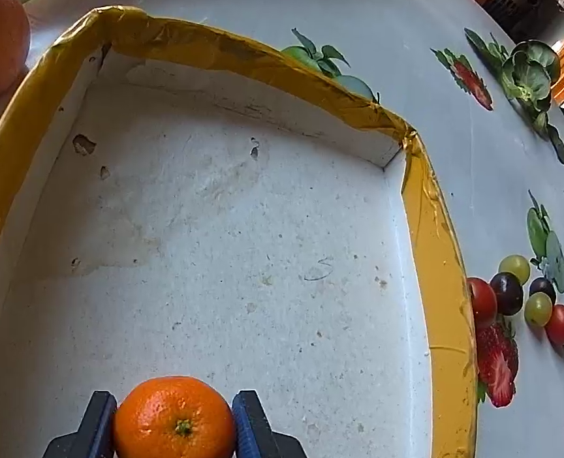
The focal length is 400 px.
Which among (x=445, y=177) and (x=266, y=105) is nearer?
(x=266, y=105)

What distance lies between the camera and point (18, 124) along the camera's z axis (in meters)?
0.107

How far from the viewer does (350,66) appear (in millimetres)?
276

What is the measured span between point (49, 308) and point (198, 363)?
5.8 cm

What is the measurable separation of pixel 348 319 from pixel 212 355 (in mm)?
67

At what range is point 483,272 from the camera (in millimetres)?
257

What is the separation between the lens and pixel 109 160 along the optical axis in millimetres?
163

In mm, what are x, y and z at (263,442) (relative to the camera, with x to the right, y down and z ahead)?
(-2, 52, 88)

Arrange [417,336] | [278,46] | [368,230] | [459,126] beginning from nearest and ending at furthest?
[417,336]
[368,230]
[278,46]
[459,126]

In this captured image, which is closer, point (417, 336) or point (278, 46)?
point (417, 336)

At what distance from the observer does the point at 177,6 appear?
0.778ft

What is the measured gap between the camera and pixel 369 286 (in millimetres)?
194

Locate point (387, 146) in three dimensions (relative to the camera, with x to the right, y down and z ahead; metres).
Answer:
(0.064, -0.050, 0.232)

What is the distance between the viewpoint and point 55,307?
0.123m

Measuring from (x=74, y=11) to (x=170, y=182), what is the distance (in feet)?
0.492

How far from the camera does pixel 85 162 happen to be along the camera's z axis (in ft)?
0.514

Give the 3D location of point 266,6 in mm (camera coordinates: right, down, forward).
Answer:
(-1, -165, 267)

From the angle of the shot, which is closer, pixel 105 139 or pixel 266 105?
pixel 105 139

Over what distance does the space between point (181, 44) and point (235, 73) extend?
0.032 meters

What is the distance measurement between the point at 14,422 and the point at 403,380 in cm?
16.6

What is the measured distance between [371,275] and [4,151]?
168 millimetres

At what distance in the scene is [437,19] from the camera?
37.7 cm

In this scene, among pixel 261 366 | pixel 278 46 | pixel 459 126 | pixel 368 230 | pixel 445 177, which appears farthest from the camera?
pixel 459 126
